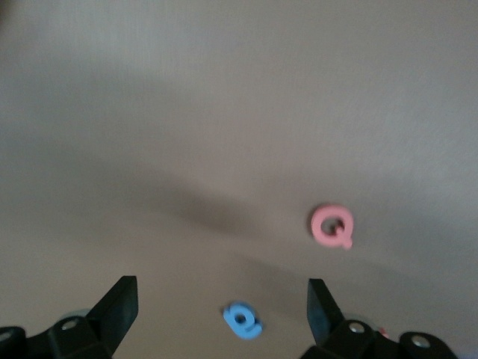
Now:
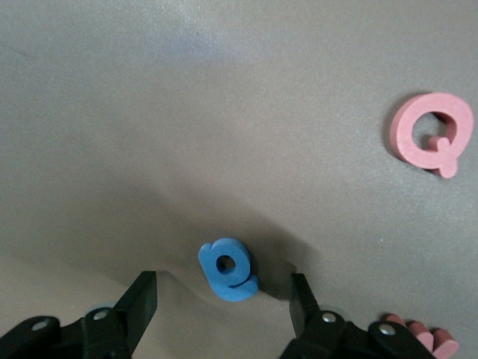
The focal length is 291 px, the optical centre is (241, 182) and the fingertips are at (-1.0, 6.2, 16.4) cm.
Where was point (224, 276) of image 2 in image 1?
[241, 325]
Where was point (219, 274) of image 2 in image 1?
[237, 324]
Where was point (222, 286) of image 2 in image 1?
[241, 330]
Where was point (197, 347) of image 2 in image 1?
out of view
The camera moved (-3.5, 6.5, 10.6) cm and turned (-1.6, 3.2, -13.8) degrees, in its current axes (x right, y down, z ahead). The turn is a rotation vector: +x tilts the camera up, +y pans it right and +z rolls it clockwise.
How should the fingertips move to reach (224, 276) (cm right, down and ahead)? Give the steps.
Match in image 1: (241, 325)
Lens distortion: small
With the camera's turn undone = (241, 325) rotated by (1.6, -3.2, 13.8) degrees = (192, 310)
Shift in y = 310 − 276 = 34 px
Pixels from centre = 310 − 182 = 128 px
Depth = (focal length × move down − pixels from centre × move ahead) / shift = (291 × 6.5 − 128 × 10.6) / 34 = (1891.5 − 1356.8) / 34 = 534.7 / 34 = 15.7 cm
Right of the camera = (x − centre x) × depth / focal length = (224 − 241) × 15.7 / 291 = -0.9 cm
Down from the camera = (y − centre y) × depth / focal length = (276 − 182) × 15.7 / 291 = 5.1 cm
Offset = (right, down, depth) − fingertips = (-0.9, 5.1, 15.7) − (-1.0, 6.2, 16.4) = (0.1, -1.1, -0.7) cm
Would the fingertips close on that exact spot? maybe
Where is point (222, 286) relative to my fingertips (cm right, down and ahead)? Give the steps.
Match in image 1: (241, 330)
Lens distortion: small
With the camera's turn undone = (241, 330) rotated by (1.6, -3.2, 13.8) degrees = (191, 315)
Shift in x = 191 − 222 = -31 px
Pixels from centre = 191 − 241 = -50 px
Depth = (focal length × move right − pixels from centre × move ahead) / shift = (291 × (-3.5) − (-50) × 10.6) / (-31) = (-1018.5 − (-530)) / (-31) = -488.5 / (-31) = 15.8 cm
Right of the camera = (x − centre x) × depth / focal length = (222 − 241) × 15.8 / 291 = -1.0 cm
Down from the camera = (y − centre y) × depth / focal length = (286 − 182) × 15.8 / 291 = 5.6 cm
Offset = (right, down, depth) − fingertips = (-1.0, 5.6, 15.8) − (-1.0, 6.2, 16.4) = (0.0, -0.6, -0.6) cm
Would the fingertips close on that exact spot? yes
